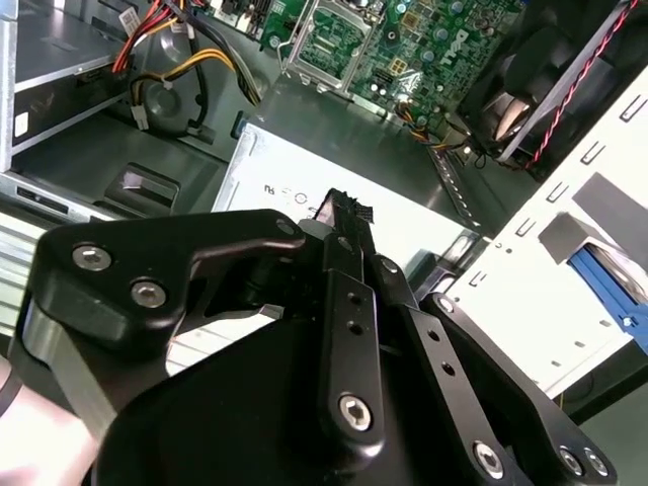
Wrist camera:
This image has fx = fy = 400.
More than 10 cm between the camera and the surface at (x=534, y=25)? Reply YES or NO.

YES

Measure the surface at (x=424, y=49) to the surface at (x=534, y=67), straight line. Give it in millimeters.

112 mm

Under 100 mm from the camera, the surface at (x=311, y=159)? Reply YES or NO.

NO

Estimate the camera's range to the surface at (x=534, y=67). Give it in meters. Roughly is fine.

0.20 m

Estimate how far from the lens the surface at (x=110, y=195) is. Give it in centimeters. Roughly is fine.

22 cm

